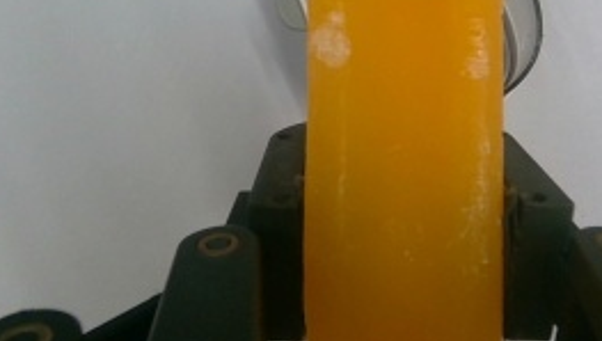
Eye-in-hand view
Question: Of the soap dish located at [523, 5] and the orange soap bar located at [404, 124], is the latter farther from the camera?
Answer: no

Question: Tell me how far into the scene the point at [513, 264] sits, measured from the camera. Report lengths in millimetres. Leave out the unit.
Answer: 76

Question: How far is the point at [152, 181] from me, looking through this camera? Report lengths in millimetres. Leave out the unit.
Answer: 232

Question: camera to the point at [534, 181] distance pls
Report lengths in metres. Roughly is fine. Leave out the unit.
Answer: 0.08

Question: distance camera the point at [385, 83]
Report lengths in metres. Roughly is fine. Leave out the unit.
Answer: 0.07

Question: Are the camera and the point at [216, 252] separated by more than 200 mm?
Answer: no

